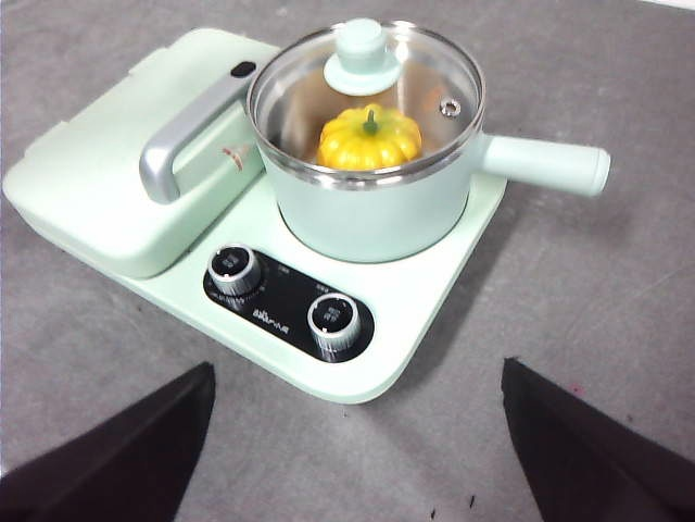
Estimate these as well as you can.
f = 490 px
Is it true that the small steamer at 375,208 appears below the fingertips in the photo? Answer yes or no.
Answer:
no
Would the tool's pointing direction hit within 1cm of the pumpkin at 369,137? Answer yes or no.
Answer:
no
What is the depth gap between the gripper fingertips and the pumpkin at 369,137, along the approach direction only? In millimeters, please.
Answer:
259mm
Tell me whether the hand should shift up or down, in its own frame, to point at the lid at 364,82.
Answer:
up
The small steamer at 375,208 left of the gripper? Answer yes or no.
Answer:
no
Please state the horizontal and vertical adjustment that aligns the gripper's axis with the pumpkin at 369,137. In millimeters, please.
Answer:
right: 9mm, up: 26mm
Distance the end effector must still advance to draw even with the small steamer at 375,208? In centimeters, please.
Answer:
19.2cm
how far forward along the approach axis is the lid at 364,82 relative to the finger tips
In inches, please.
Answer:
8.6in
